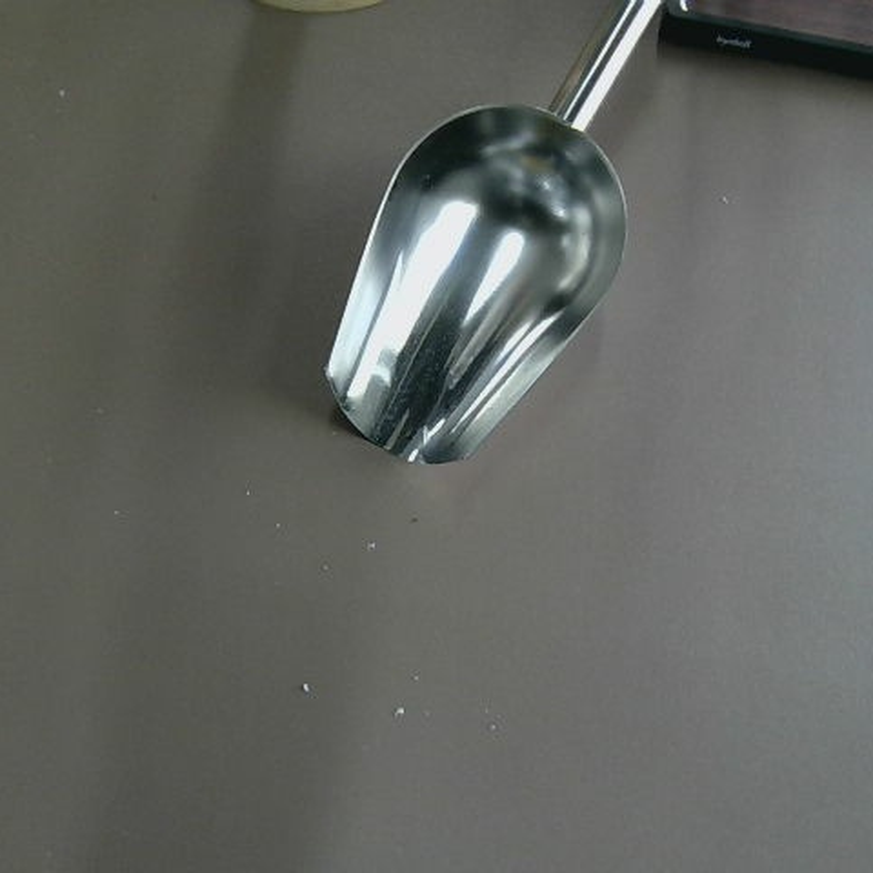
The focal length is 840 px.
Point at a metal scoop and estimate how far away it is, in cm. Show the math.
Location: (479, 301)
Edges: (391, 178), (619, 264)
Span in the image = √((619 − 391)² + (264 − 178)²) = 244 px
True span ≈ 9.7 cm
Distance from the camera = focal length × true span ÷ span in the image = 840 × 9.7 ÷ 244 = 33.4 cm
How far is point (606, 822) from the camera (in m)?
0.340
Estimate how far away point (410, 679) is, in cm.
34.5
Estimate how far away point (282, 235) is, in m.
0.371
